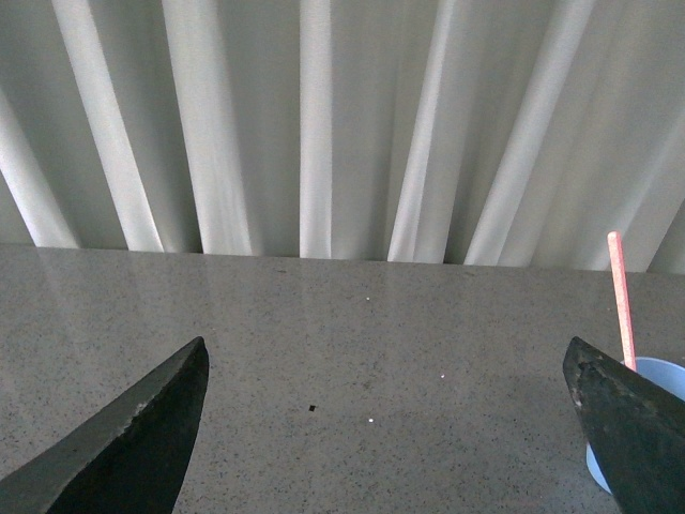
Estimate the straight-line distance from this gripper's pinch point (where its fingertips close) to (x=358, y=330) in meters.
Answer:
0.422

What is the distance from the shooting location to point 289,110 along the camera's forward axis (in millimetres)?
560

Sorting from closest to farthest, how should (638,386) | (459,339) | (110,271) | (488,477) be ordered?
(638,386) < (488,477) < (459,339) < (110,271)

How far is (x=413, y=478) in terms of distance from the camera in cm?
36.2

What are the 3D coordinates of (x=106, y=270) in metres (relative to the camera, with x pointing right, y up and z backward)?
(-0.343, -0.011, -0.619)

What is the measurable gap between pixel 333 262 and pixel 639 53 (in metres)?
0.460

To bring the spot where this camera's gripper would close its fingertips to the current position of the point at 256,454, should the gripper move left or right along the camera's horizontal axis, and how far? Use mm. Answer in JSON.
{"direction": "left", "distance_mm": 85}

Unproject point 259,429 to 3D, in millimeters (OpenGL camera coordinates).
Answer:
(-77, -156, -398)

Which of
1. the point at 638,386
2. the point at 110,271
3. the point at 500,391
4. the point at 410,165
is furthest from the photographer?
the point at 110,271

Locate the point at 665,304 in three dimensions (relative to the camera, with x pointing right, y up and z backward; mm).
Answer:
(446, -57, -583)

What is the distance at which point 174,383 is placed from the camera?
81mm

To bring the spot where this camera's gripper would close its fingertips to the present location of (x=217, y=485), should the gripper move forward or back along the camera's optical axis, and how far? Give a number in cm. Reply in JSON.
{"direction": "forward", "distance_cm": 25.0}

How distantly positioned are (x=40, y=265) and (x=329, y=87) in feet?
1.629

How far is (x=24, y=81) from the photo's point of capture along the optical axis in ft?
1.780

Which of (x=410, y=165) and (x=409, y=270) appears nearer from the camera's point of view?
(x=410, y=165)

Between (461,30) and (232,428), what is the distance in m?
0.468

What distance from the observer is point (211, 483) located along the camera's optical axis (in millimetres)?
353

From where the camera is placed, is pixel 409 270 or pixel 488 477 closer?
pixel 488 477

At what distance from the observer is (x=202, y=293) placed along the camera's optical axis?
576 millimetres

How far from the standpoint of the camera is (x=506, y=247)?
2.106ft

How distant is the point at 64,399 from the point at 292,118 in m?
0.415

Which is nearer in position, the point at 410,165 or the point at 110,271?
the point at 410,165

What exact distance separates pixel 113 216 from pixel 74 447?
678 mm

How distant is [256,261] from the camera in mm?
648

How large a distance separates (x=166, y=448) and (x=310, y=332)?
439 millimetres

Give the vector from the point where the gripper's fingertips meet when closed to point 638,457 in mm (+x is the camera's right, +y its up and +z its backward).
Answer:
(45, -14, 25)

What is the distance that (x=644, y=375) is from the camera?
0.342m
